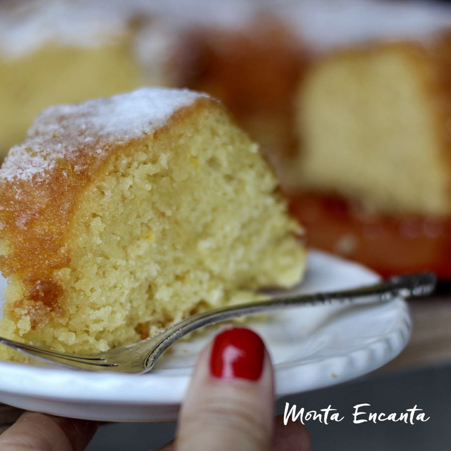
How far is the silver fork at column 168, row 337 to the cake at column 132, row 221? Approx. 1.5 inches
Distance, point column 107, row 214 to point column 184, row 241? Approx. 1.5 inches
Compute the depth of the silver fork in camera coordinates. Approx. 11.2 inches
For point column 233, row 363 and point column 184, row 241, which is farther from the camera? Point column 184, row 241
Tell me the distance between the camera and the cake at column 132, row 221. Approx. 11.9 inches
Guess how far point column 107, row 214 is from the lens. Approx. 11.5 inches
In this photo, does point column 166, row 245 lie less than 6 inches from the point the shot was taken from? No
